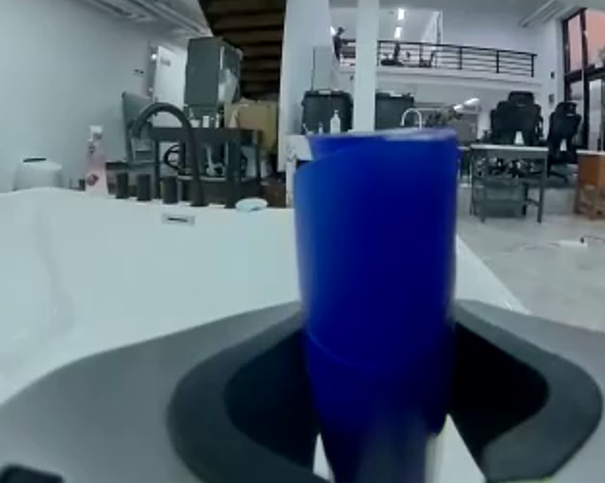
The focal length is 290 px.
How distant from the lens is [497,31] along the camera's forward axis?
4.113 m

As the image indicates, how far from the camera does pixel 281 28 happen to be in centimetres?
328.0

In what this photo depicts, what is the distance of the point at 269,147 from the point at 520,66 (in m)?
5.815

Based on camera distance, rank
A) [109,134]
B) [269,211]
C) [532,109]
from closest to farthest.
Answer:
[269,211] → [532,109] → [109,134]

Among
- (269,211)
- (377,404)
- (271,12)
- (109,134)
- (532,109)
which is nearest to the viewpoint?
(377,404)

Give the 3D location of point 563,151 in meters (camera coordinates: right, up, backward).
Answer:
(3.413, 1.013, -2.733)

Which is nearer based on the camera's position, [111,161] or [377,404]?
[377,404]

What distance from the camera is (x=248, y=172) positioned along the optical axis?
10.453ft

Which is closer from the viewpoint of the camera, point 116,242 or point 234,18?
point 116,242

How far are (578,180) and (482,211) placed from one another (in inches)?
55.88

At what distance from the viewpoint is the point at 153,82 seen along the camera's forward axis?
4.087 metres

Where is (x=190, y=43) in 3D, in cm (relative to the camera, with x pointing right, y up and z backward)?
(-148.2, 225.5, -299.1)

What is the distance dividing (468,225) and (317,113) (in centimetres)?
195.8

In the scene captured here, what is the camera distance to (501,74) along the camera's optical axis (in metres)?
4.534

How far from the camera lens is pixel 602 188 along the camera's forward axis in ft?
6.914

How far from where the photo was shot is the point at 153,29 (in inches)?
148.43

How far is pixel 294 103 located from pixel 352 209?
3.441 m

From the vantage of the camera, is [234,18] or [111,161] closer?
[234,18]

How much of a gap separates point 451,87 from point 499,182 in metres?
3.788

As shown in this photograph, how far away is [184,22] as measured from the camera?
357.3cm

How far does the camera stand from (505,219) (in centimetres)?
258.4

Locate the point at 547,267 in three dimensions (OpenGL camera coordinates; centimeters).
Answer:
(162.6, -28.0, -158.3)

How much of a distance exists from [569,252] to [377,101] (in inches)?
91.00
